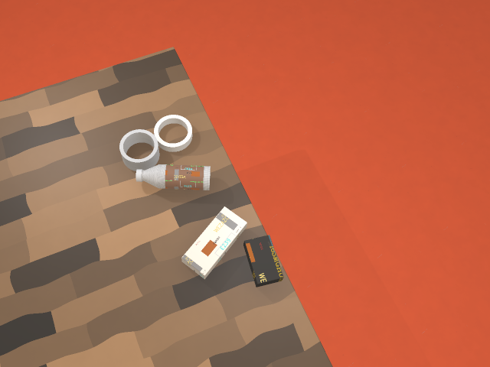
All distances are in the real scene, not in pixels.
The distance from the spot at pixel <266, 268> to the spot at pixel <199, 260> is 147 millimeters.
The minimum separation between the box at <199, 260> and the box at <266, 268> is 20 millimeters.
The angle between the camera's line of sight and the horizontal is 63°.
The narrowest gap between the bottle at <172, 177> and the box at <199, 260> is 57 millimeters.
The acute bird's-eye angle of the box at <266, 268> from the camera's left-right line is 74°.
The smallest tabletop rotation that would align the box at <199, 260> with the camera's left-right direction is 54°.
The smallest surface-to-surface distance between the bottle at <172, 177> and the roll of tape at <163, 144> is 56 millimeters.
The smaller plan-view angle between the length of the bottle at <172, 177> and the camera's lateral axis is 0°.
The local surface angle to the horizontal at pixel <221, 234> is 0°.
